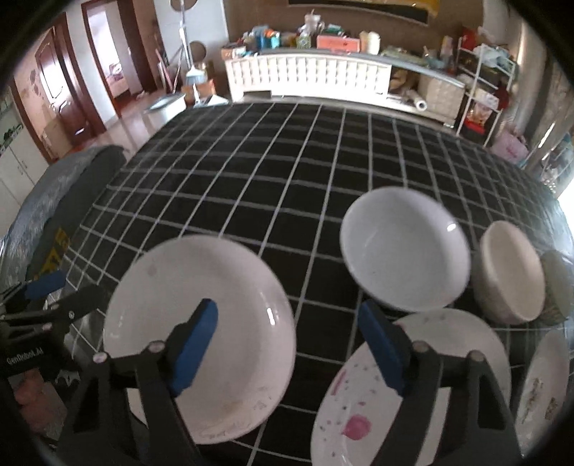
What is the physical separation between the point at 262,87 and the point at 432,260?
65.33 inches

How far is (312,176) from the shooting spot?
0.876 feet

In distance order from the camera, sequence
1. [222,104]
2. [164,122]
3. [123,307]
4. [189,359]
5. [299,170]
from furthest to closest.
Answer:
[164,122] → [222,104] → [299,170] → [123,307] → [189,359]

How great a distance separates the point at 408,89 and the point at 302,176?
1739 mm

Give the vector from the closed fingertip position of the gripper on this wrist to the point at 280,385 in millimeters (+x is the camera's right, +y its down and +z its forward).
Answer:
(-6, 55, -10)

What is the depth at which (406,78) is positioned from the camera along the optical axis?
1.159 metres

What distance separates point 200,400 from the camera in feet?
0.428

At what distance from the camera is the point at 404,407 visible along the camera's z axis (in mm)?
43

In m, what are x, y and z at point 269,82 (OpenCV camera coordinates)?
(-0.127, -1.152, 1.271)

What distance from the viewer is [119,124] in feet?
5.606

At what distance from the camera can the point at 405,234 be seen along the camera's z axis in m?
0.184

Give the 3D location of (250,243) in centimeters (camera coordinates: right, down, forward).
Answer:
(-3.7, 0.1, 22.0)

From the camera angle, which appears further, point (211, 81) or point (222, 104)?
point (211, 81)

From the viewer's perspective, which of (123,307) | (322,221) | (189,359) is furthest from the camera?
(322,221)

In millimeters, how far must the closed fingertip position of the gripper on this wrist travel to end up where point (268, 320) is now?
28

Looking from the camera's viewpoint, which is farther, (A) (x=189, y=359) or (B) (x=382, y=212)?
(B) (x=382, y=212)

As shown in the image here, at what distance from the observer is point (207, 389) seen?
136 mm

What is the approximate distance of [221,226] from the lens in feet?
0.768

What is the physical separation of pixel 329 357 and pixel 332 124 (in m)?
0.352

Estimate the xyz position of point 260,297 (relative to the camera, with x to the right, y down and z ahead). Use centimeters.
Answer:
(-2.0, 4.0, 15.5)

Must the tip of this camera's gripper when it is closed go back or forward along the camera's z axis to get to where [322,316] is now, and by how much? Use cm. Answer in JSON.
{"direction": "forward", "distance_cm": 4.8}

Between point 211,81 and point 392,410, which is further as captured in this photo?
point 211,81

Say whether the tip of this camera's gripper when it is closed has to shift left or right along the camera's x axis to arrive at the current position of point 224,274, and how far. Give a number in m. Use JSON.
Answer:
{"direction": "left", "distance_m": 0.053}

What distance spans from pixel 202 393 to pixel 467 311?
260mm

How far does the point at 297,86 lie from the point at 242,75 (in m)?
0.414

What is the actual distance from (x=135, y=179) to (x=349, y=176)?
1.130 feet

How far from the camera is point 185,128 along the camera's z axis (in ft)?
1.241
